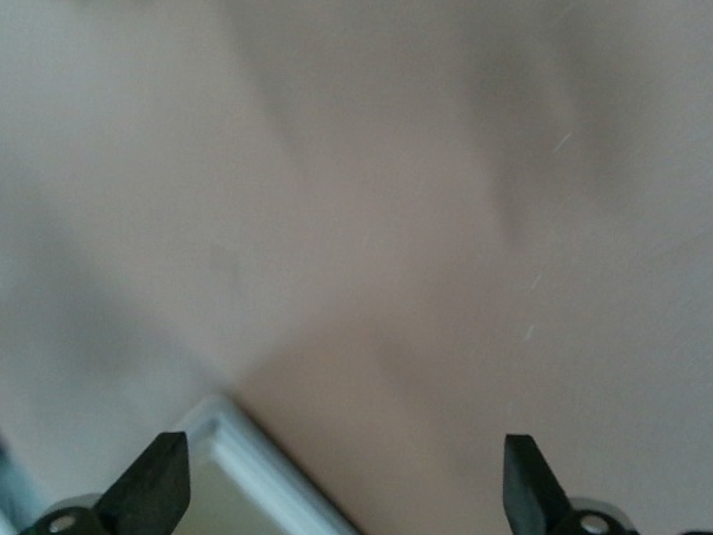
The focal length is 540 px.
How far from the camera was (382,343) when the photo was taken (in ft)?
0.916

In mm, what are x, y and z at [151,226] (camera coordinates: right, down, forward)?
(-124, -25, 330)

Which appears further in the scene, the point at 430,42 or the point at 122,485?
the point at 430,42

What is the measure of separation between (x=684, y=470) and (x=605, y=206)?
0.126m

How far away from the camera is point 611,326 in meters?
0.211

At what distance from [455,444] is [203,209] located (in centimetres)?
18.8

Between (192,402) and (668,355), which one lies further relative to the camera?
(192,402)

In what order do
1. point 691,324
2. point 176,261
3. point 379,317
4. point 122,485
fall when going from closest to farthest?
point 122,485
point 691,324
point 379,317
point 176,261

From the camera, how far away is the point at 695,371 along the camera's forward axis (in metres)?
0.202

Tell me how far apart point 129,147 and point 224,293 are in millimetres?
99

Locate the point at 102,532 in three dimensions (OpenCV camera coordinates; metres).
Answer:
(-0.050, 0.053, 0.108)

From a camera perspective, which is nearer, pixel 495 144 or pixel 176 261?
pixel 495 144

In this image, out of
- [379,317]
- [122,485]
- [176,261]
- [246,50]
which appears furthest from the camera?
[176,261]

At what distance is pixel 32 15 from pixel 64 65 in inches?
1.14

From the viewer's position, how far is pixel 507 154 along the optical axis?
0.201m

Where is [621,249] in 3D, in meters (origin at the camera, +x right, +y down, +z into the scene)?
(0.099, -0.007, 0.196)

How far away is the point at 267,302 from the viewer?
31.0cm

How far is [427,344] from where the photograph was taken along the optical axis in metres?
0.264

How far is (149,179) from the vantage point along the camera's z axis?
311mm

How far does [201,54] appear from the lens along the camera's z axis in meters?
0.252

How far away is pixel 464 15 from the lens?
0.609 ft

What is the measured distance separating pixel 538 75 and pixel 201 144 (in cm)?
17.2

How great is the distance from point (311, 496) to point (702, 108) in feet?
1.042
